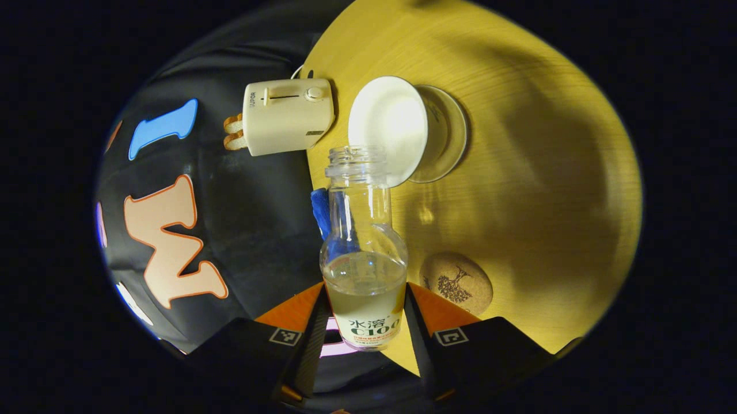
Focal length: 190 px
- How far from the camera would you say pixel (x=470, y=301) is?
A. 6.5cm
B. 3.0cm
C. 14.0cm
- C.
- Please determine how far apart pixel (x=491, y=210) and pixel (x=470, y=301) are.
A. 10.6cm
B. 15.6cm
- A.
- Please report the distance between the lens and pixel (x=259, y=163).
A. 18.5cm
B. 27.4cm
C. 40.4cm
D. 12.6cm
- C.
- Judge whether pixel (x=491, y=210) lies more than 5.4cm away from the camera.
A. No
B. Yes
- B.
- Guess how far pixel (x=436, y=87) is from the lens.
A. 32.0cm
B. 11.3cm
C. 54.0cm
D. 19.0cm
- B.
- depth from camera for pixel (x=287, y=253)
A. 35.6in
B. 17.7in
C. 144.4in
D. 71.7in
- B.
